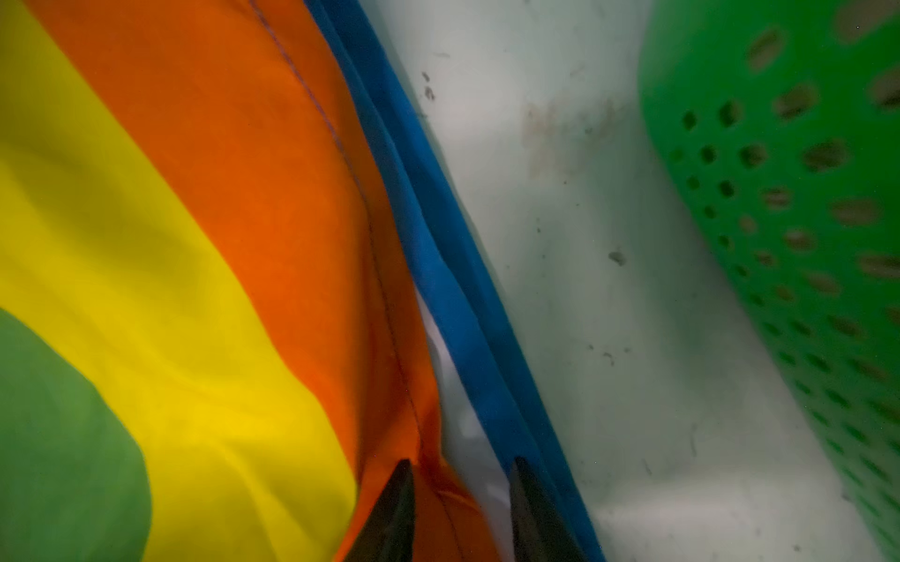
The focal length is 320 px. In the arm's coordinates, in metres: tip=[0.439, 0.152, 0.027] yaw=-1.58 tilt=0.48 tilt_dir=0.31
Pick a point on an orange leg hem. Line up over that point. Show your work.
Orange leg hem: at (429, 486)
Spot straight below the gripper: (458, 453)
Gap right in the image ~ -0.008 m
Gap up in the image ~ -0.007 m
Image right, in the arm's axes = (cos(yaw), sin(yaw)) = (cos(-1.58), sin(-1.58)) = (-0.009, -1.000)
Image up, in the arm's axes = (-sin(yaw), cos(yaw)) = (1.000, -0.009)
Move = gap right * image right + gap up * image up = -0.008 * (-0.009, -1.000) + (-0.007) * (1.000, -0.009) = (-0.007, 0.008) m
Goal = tip + move = (0.439, 0.152) + (-0.007, 0.008) = (0.432, 0.160) m
Distance to move = sqrt((-0.007)**2 + 0.008**2) = 0.011 m
Lined up before the move (within 0.02 m)? 0.011 < 0.02, so yes
